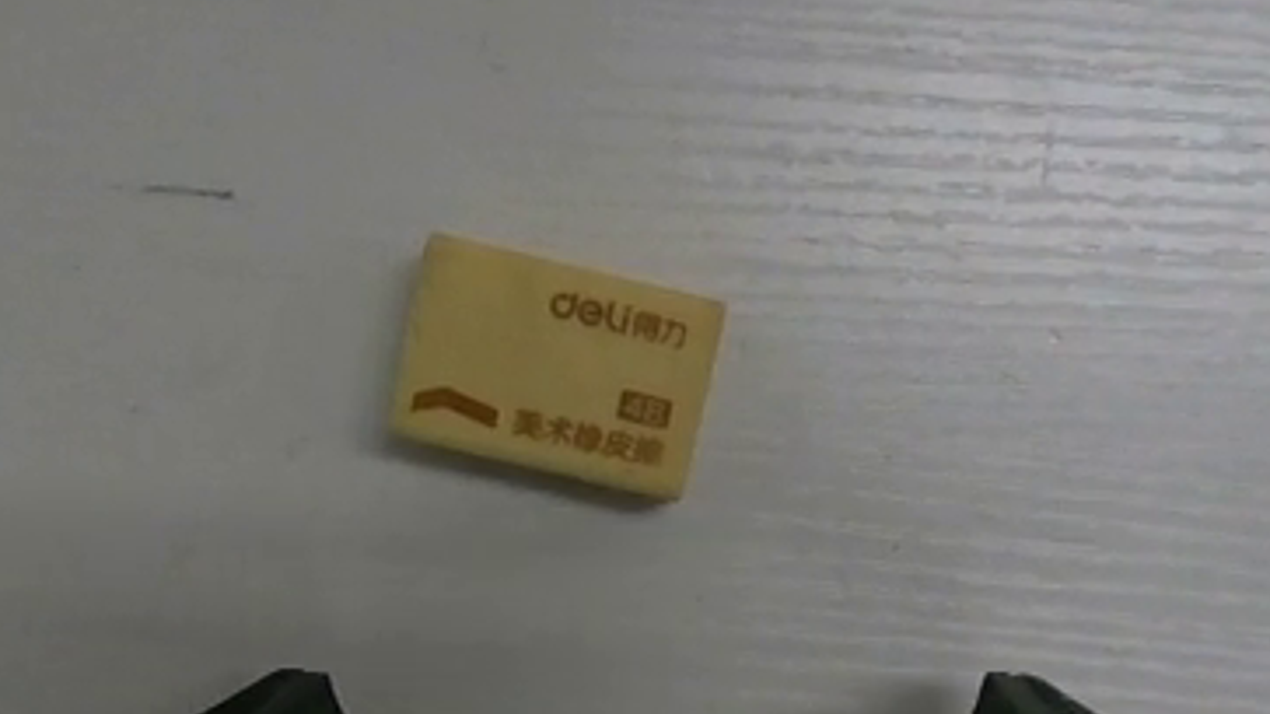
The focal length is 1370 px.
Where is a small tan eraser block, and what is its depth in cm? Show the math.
Position in the image: (544, 365)
Edges: (406, 332), (705, 404)
Span in pixels = √((705 − 406)² + (404 − 332)²) = 308 px
True span ≈ 3.2 cm
Depth = focal length × true span ÷ span in pixels = 1370 × 3.2 ÷ 308 = 14.2 cm
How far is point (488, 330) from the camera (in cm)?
14.2
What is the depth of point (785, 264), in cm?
15.5
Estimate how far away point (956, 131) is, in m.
0.155
